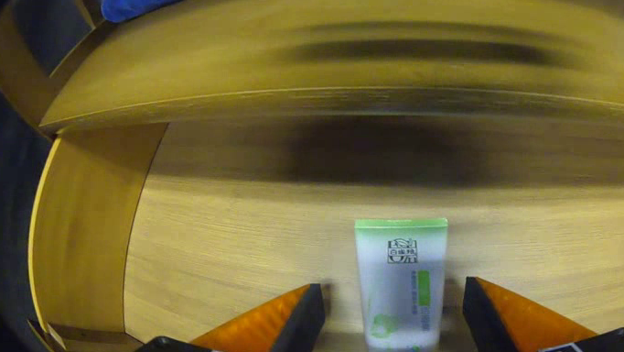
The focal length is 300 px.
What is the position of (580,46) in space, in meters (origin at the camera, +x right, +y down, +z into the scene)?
(0.104, -0.063, 0.074)

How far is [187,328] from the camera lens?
0.562 feet

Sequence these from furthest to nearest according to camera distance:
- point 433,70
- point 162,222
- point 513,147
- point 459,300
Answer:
point 162,222 > point 513,147 > point 459,300 > point 433,70

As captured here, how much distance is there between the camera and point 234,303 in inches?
6.80

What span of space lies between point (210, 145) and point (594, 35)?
267 mm

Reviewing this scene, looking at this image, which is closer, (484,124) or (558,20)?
(558,20)

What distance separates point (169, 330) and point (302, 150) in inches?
7.28

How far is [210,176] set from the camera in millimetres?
222

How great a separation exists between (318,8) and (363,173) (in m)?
0.118

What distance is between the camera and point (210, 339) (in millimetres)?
98

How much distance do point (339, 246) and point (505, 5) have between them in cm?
17.6

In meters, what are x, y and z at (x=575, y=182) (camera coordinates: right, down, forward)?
(0.180, 0.007, 0.148)

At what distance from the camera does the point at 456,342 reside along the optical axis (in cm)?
13.2

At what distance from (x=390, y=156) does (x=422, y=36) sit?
0.364 feet

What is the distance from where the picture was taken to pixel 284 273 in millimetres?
175

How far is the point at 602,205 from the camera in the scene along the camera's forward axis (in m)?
0.134

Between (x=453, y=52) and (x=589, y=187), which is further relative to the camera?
(x=589, y=187)

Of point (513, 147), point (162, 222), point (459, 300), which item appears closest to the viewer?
point (459, 300)

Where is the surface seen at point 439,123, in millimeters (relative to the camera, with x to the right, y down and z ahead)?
(89, -44, 196)

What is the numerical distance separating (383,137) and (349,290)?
118 mm

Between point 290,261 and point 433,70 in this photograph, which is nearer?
point 433,70

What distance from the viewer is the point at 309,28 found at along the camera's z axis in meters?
0.109

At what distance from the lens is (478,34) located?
0.285ft
